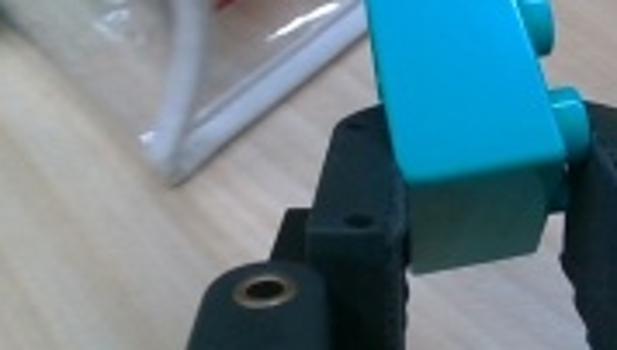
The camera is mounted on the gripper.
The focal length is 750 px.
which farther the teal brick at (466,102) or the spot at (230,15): spot at (230,15)
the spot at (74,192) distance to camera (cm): 19.1
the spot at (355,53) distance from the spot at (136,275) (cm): 8.3
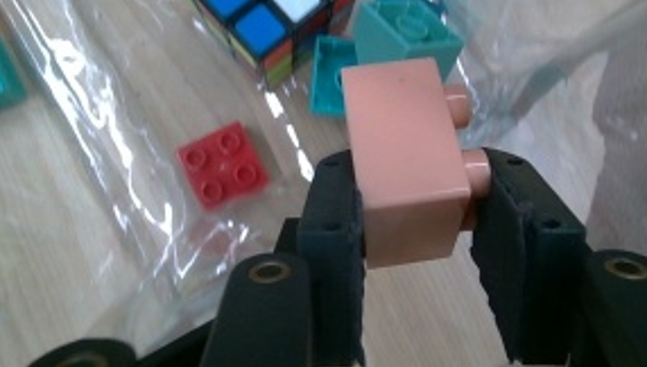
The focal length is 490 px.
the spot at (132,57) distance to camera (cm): 24.3
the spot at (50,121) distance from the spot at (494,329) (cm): 23.8
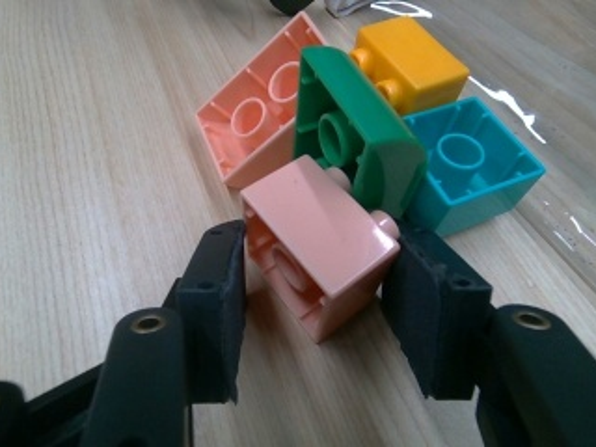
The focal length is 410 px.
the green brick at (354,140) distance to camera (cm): 7.8
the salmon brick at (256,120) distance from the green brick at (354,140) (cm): 5.9
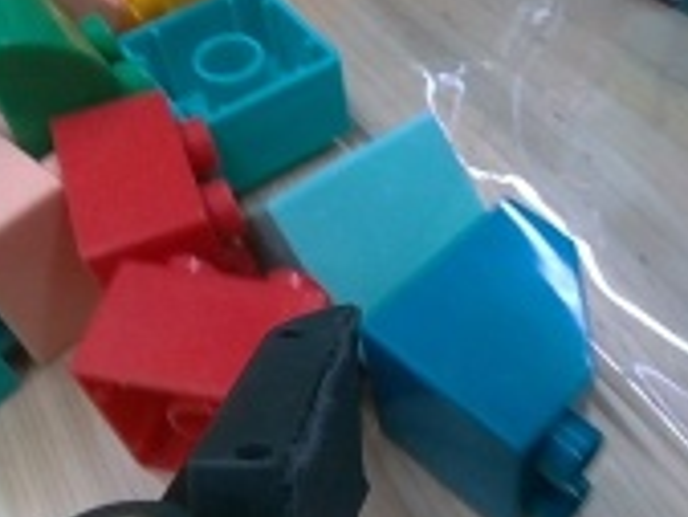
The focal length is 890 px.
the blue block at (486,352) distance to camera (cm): 10.9
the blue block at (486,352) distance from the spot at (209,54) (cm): 9.7
